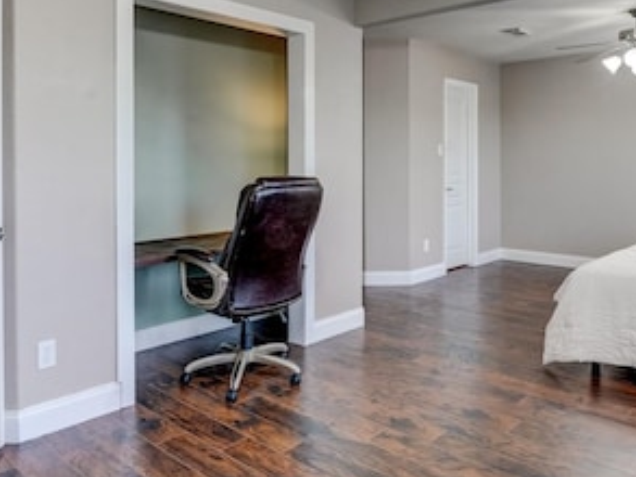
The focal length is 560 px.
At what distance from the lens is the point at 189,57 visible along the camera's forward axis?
395 cm

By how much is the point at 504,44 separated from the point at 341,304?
3.19m

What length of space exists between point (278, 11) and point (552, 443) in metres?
2.78

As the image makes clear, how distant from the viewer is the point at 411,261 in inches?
218

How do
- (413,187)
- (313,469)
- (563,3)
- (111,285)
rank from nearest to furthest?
(313,469)
(111,285)
(563,3)
(413,187)

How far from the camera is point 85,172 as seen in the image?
8.98 ft

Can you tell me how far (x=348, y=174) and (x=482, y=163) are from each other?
3.01 metres

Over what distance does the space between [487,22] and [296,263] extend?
9.14 feet

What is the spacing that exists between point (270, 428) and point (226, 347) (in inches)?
46.0

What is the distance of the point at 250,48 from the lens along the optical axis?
4287 mm

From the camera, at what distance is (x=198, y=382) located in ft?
10.9

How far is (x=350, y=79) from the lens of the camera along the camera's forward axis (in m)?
3.98

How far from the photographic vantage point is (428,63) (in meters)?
5.50

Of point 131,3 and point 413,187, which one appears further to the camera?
point 413,187

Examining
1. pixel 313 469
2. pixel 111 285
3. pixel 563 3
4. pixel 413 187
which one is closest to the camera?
pixel 313 469

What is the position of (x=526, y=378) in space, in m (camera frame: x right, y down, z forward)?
(1.17, 0.76, 3.25)

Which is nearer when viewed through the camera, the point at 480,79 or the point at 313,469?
the point at 313,469

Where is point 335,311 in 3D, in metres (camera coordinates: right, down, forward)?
(0.13, 0.48, 4.07)

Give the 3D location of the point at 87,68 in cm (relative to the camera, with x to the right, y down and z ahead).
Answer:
(-110, -83, 266)

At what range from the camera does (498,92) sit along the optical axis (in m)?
6.58

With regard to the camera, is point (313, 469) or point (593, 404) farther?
point (593, 404)

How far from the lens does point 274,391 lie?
124 inches

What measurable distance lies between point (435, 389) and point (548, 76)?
14.8ft
